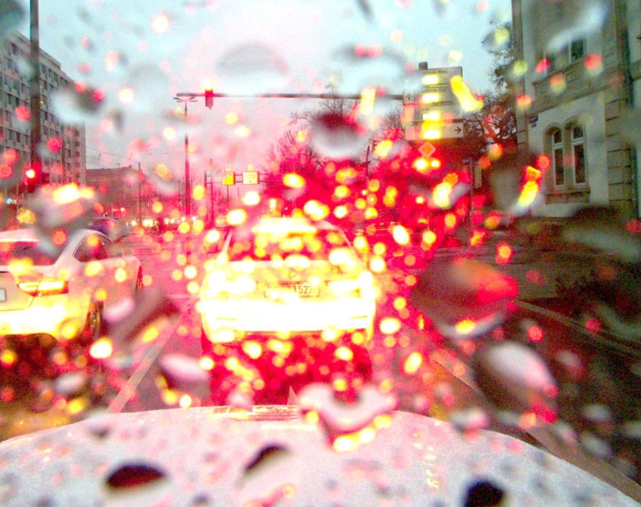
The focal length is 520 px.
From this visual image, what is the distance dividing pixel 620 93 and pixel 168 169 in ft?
117

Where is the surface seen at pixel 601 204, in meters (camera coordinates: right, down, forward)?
(7.50, -1.39, 15.46)

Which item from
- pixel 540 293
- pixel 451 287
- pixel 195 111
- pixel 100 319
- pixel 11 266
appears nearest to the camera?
pixel 11 266

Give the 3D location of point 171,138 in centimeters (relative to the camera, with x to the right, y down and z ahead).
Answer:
(-1302, -972, 4242)

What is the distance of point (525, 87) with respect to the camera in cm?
1590

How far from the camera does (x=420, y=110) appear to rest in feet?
54.4

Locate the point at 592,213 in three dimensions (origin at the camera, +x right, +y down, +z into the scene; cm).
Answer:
(745, -120, 1590)

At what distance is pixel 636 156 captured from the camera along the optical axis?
14262mm

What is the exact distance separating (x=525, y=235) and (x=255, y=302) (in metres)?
16.4

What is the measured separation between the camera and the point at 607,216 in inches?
599

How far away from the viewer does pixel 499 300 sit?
29.5 ft

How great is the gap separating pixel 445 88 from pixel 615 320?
10771 millimetres

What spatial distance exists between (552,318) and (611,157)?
29.6ft

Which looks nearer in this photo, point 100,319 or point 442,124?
point 100,319

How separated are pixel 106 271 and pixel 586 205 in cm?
1423

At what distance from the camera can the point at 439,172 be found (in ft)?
158

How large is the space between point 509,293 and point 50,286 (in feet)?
24.2

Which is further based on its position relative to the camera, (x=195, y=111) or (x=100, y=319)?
(x=195, y=111)

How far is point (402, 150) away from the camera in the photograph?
16810 mm

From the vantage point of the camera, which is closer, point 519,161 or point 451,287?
point 451,287

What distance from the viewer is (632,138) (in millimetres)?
14214

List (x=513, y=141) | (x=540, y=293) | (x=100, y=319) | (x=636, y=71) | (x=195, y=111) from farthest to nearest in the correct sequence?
(x=195, y=111) > (x=513, y=141) > (x=636, y=71) > (x=540, y=293) > (x=100, y=319)

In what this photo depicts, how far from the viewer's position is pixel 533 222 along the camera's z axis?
19000mm
